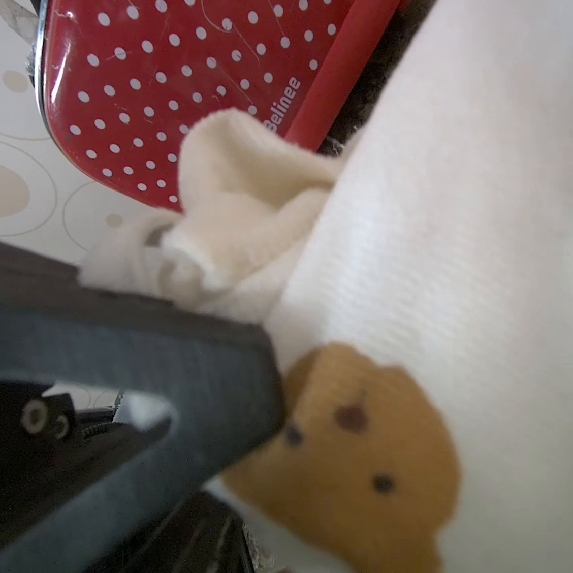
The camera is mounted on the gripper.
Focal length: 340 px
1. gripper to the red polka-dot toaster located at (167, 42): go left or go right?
Left
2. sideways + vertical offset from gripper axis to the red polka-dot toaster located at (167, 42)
4.2 inches to the left, then 4.3 inches up
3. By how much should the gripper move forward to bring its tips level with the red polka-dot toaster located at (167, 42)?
7.4 inches
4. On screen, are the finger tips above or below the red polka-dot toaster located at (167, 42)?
Below
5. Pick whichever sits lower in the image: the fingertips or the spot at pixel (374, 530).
The spot at pixel (374, 530)
